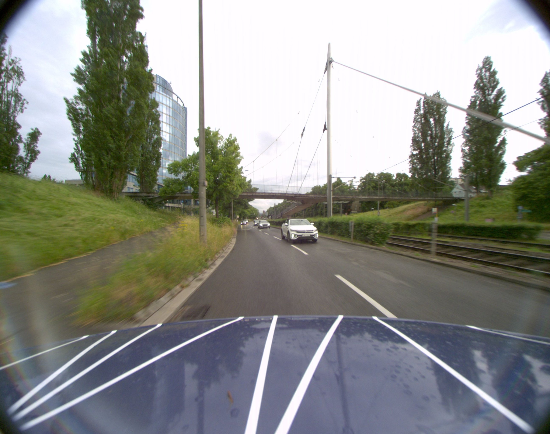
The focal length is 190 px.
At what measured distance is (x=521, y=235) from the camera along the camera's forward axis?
12.8 meters

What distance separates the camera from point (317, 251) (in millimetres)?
9406

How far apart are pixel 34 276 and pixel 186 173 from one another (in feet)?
48.1

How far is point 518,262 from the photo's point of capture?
693cm

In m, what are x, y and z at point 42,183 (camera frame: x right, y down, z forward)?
(-16.02, -2.45, 13.24)

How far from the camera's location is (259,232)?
75.5 feet

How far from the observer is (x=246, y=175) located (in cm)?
3366

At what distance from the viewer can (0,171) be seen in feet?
76.6

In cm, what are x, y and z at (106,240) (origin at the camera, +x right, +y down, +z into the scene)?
(-711, 91, 811)

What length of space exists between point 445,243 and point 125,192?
32707mm

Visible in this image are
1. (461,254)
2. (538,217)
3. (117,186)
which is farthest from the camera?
(538,217)

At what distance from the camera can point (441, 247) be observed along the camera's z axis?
1015 cm

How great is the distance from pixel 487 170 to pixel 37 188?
195 feet

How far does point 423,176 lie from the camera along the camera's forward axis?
48515 millimetres

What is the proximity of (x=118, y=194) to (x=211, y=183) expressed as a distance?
27.8ft

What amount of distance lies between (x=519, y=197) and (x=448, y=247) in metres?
29.2

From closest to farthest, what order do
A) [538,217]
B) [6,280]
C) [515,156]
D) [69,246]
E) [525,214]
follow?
1. [6,280]
2. [69,246]
3. [538,217]
4. [525,214]
5. [515,156]

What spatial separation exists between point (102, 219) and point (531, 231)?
25895 millimetres

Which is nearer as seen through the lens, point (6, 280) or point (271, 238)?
point (6, 280)

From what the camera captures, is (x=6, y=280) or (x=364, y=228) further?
(x=364, y=228)

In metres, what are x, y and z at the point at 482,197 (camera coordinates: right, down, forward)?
(40.20, -4.21, 37.59)

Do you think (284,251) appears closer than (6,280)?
No

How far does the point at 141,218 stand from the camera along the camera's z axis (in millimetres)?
15247
